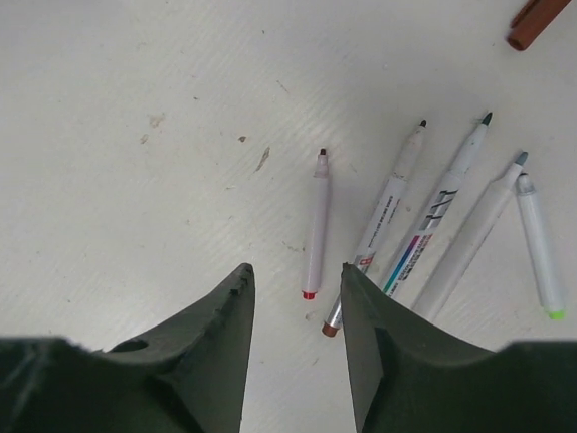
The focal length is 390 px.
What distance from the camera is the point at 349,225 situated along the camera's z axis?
0.22 m

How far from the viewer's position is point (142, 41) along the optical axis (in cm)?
22.5

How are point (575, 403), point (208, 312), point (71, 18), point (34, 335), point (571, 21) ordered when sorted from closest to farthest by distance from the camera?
1. point (575, 403)
2. point (208, 312)
3. point (571, 21)
4. point (71, 18)
5. point (34, 335)

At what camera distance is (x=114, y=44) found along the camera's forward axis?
228mm

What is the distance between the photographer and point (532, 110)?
7.70 inches

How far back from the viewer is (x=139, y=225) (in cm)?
24.5

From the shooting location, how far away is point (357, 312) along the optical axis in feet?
0.34

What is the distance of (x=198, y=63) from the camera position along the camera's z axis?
0.728 feet

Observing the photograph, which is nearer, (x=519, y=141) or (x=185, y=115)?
(x=519, y=141)

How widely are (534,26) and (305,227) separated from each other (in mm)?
151

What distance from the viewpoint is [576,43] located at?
0.19 metres

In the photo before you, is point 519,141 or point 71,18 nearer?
point 519,141

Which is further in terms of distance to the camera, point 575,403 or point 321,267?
point 321,267

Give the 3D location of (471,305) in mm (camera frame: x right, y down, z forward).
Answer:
(105, 51, 218)

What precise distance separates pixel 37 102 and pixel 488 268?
0.929 ft

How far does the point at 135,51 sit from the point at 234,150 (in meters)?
0.08

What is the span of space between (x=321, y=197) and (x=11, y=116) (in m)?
0.20

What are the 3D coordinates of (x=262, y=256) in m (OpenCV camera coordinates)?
(-0.015, 0.024, 0.235)

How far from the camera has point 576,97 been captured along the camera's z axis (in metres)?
0.19

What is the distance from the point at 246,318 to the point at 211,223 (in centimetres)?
12.2

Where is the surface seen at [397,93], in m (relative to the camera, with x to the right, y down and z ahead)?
(0.058, -0.065, 0.206)

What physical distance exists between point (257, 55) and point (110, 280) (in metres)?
0.17

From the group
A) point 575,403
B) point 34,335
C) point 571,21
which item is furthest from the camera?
point 34,335
